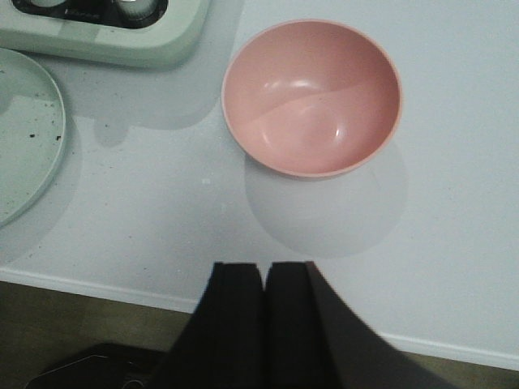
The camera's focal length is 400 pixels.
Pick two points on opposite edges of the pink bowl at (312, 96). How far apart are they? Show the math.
True size ≈ 13.7 cm
Edge pixels: (222, 98), (401, 98)
Size in the image = 401 - 222 = 179 px
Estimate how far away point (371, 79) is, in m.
0.32
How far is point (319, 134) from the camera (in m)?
0.34
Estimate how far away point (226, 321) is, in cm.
8.3
